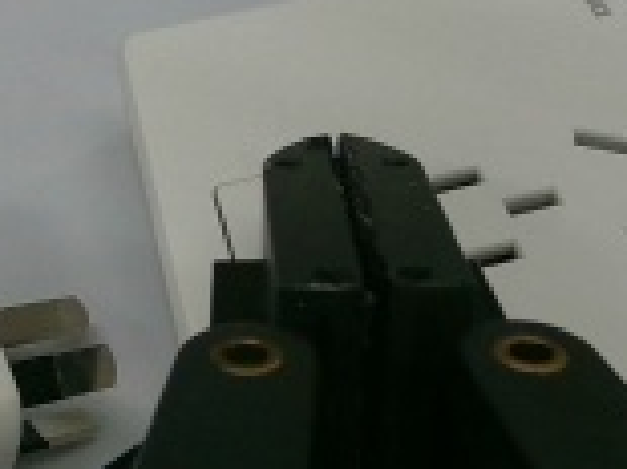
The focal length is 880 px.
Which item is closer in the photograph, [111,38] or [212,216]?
[212,216]

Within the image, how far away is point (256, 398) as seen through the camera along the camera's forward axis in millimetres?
67

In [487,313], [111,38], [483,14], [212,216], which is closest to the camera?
[487,313]

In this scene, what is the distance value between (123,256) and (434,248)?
7.7 centimetres

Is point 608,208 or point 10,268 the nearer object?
point 608,208

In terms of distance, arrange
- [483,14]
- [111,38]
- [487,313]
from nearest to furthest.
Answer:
[487,313], [483,14], [111,38]

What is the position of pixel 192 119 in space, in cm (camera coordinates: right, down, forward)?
(-1.8, -1.8, 13.1)

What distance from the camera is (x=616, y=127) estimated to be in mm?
131

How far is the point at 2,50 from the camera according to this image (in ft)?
0.557

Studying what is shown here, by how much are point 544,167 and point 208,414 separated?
78 millimetres

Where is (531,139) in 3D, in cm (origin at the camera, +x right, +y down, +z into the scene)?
(3.2, -1.4, 13.0)

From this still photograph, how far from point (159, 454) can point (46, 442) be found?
0.071 m

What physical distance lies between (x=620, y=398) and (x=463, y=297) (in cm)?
1.5

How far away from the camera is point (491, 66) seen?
0.450 ft

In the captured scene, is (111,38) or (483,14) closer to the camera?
(483,14)

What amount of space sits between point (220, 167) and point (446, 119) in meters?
0.034

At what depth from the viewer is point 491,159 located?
0.128 metres

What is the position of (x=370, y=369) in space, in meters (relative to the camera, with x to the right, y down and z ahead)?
(0.005, 0.012, 0.080)

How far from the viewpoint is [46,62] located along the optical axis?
0.552 ft

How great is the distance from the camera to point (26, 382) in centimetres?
11.5

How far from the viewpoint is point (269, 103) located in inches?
5.23

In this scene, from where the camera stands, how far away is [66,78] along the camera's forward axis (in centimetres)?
16.6
